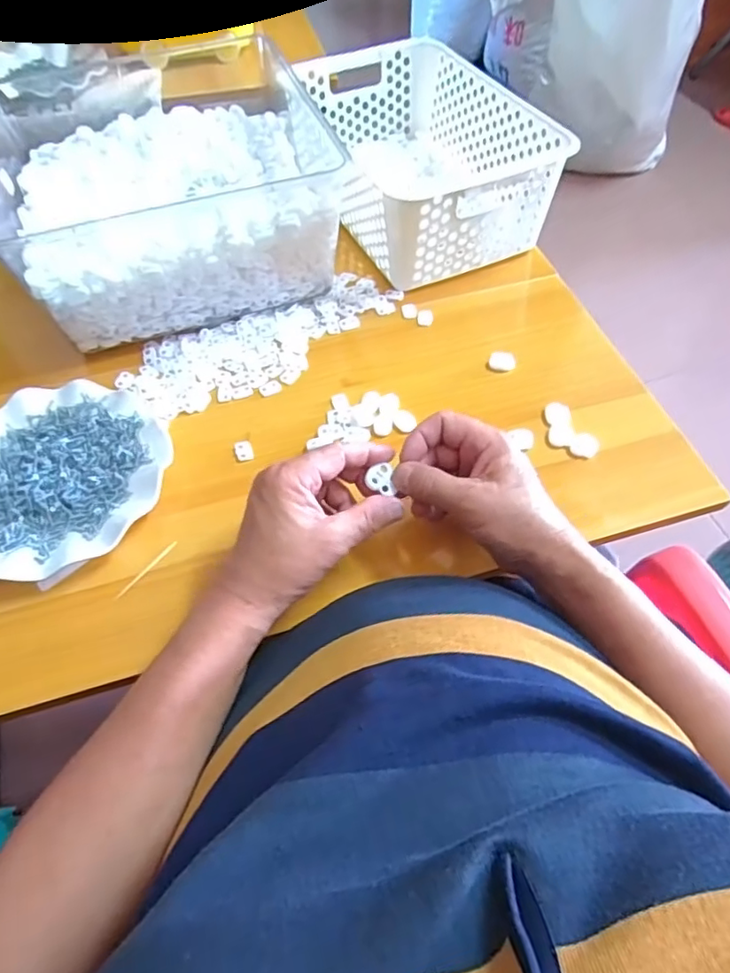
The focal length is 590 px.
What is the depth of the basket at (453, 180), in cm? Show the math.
Edges: (341, 215), (579, 142)
True size: about 27.6 cm
Apparent size = sqrt((579 - 341)^2 + (215 - 142)^2) = 249 px
Distance = focal length * true size / apparent size = 590 * 27.6 / 249 = 65.4 cm
